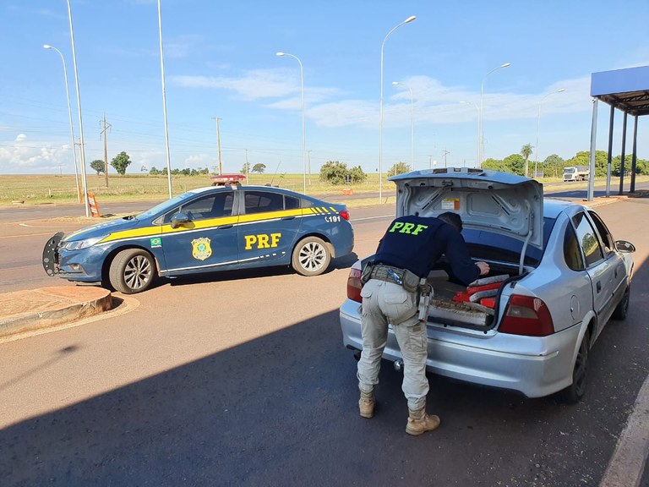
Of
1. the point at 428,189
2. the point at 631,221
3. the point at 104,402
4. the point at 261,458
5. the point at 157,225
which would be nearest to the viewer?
the point at 261,458

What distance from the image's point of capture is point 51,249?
22.4 feet

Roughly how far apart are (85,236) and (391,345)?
200 inches

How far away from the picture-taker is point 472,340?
10.2 ft

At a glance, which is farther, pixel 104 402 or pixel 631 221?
pixel 631 221

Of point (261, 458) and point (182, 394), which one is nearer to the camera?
point (261, 458)

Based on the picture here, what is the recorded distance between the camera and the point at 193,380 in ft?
13.0

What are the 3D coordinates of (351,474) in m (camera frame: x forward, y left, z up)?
(2.69, -0.15, -1.30)

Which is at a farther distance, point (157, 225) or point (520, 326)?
point (157, 225)

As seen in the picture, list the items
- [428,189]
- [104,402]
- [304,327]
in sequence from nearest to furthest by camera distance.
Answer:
[104,402], [428,189], [304,327]

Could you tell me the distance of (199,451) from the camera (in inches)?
116

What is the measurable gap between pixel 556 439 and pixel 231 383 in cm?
238

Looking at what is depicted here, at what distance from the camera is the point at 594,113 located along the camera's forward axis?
2409cm

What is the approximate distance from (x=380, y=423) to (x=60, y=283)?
21.8ft

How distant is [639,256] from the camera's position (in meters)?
9.20

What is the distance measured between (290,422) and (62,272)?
494 centimetres

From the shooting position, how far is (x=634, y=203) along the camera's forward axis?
25250 millimetres

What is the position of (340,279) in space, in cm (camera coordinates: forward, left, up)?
(793, -27, -59)

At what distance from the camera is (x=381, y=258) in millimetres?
3107

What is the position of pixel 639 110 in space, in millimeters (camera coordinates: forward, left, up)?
(31156, -20435, 8640)

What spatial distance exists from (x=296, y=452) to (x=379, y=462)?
51cm

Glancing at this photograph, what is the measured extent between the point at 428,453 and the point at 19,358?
3839mm

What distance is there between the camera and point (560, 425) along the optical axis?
3.21 meters
